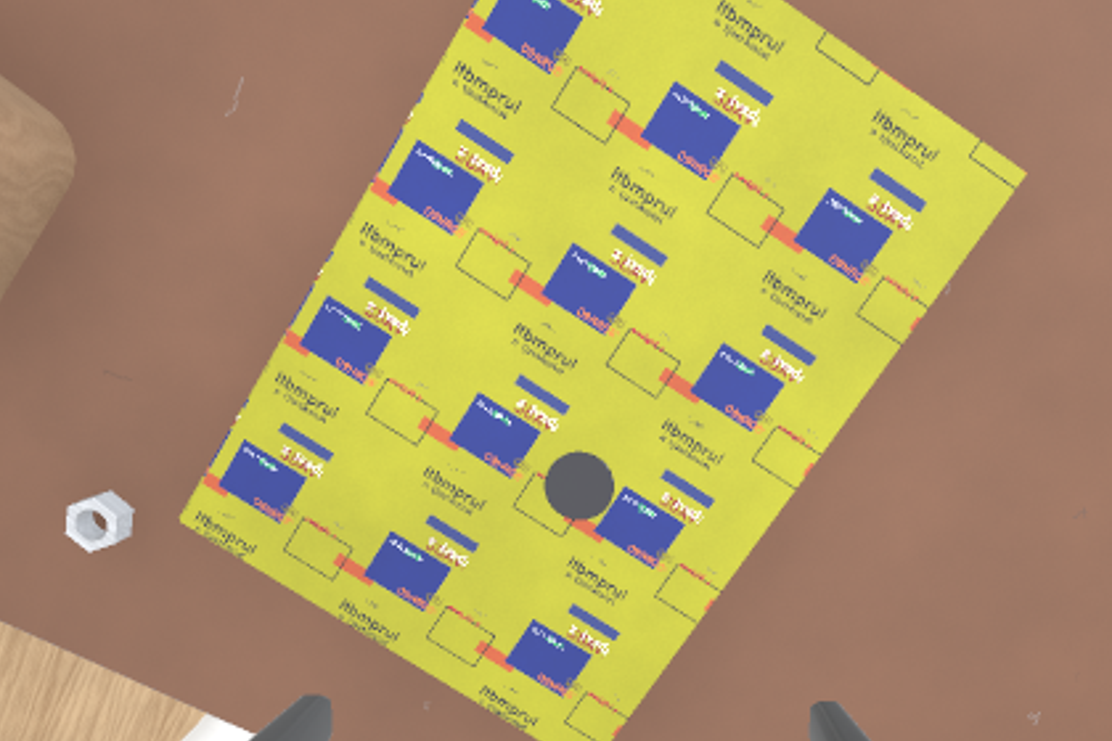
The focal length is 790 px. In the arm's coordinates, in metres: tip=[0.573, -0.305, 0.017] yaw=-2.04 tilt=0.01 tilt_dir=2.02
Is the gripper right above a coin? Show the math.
Coin: at (578, 485)
Where the gripper would land: (602, 502)
Offset right in the picture ≈ -0.007 m
Offset up in the picture ≈ 0.005 m
Picture right, in the arm's axes = (cos(yaw), sin(yaw)) = (cos(-2.04), sin(-2.04)) = (-0.452, -0.892)
Picture up, in the arm's axes = (-sin(yaw), cos(yaw)) = (0.892, -0.452)
Move = offset right · picture right + offset up · picture up = -0.007 · (-0.452, -0.892) + 0.005 · (0.892, -0.452) = (0.008, 0.004) m
Target = tip + move = (0.573, -0.305) + (0.008, 0.004) = (0.581, -0.301) m
Distance to move = √(0.008² + 0.004²) = 0.009 m
Lined up (within 0.02 m)? 0.009 < 0.02, so yes
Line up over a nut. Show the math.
Nut: at (91, 530)
Where the gripper would land: (602, 502)
Offset right in the picture ≈ -0.167 m
Offset up in the picture ≈ -0.015 m
Picture right, in the arm's axes = (cos(yaw), sin(yaw)) = (cos(-2.04), sin(-2.04)) = (-0.452, -0.892)
Picture up, in the arm's axes = (-sin(yaw), cos(yaw)) = (0.892, -0.452)
Move = offset right · picture right + offset up · picture up = -0.167 · (-0.452, -0.892) + (-0.015) · (0.892, -0.452) = (0.062, 0.156) m
Target = tip + move = (0.573, -0.305) + (0.062, 0.156) = (0.635, -0.149) m
Distance to move = √(0.062² + 0.156²) = 0.168 m
Lined up to begin with (within 0.02 m)? 0.168 ≥ 0.02, so no
